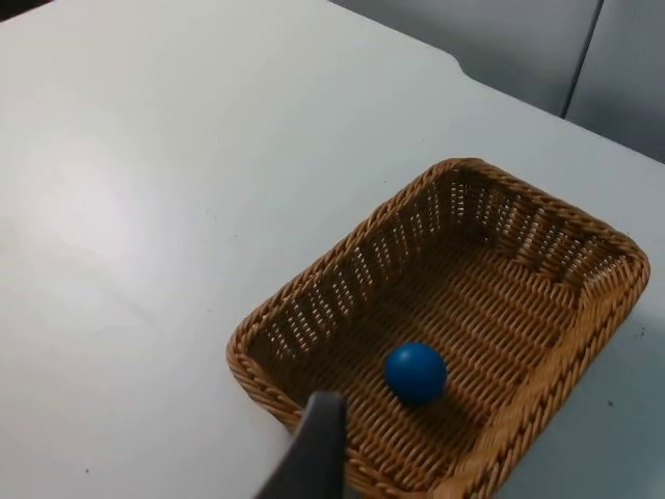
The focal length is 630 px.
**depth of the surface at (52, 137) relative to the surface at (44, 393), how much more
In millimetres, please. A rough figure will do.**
~164 mm

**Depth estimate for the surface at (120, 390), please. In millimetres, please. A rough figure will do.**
~464 mm

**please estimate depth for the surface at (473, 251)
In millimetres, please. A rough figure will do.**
~555 mm

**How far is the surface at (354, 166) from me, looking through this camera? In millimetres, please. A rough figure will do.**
~619 mm

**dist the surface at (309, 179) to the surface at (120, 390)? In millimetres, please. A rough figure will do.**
~260 mm

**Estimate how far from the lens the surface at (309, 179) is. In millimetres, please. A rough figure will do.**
~605 mm

